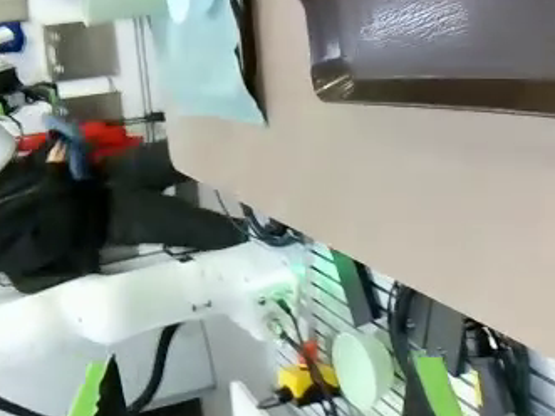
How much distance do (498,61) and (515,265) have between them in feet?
0.509

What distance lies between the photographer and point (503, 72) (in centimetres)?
41.3

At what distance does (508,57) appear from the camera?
40.3 cm

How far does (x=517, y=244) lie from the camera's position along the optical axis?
1.460 ft

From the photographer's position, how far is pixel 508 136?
1.400 ft

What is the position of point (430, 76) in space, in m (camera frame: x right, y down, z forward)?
(0.128, -0.109, 0.491)

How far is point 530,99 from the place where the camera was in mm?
385

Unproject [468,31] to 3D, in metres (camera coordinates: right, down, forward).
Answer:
(0.146, -0.133, 0.435)

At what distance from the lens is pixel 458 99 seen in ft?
1.478

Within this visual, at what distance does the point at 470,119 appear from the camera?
0.466 m

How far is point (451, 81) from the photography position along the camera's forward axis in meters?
0.465

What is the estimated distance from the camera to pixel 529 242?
16.96 inches

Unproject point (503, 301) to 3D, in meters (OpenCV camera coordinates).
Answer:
(0.184, 0.074, 0.470)
